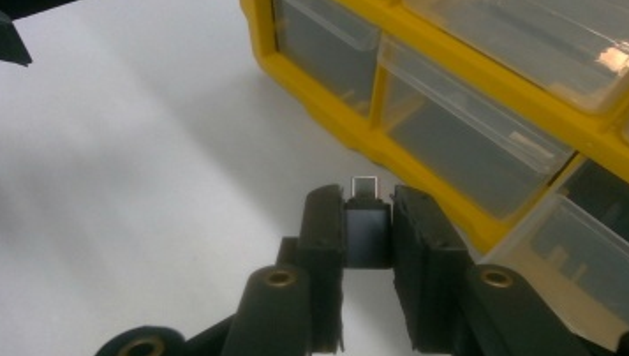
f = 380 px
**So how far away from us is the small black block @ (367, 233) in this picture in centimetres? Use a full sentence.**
The small black block @ (367, 233) appears at a camera distance of 8.8 centimeters.

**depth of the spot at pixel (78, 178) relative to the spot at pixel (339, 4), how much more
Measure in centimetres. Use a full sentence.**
The depth of the spot at pixel (78, 178) exceeds that of the spot at pixel (339, 4) by 5.6 centimeters.

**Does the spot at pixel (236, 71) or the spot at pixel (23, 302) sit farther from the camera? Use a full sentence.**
For the spot at pixel (236, 71) versus the spot at pixel (23, 302), the deeper object is the spot at pixel (236, 71).

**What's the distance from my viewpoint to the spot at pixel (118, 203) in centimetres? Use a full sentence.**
The depth at the spot at pixel (118, 203) is 27.7 centimeters.

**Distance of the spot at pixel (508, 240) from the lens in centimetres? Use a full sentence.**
The depth at the spot at pixel (508, 240) is 14.3 centimeters.

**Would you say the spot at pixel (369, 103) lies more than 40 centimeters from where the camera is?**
No.

